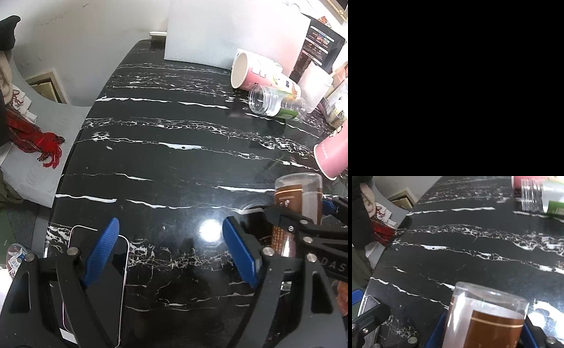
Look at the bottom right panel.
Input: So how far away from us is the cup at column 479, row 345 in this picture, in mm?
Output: 69 mm
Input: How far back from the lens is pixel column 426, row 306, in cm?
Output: 17.9 cm
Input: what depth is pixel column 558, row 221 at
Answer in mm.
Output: 170 mm
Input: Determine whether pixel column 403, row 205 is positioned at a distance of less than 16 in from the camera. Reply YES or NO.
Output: NO
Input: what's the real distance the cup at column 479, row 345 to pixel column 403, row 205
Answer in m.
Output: 1.061 m
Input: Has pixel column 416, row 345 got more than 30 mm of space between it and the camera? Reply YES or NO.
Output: YES
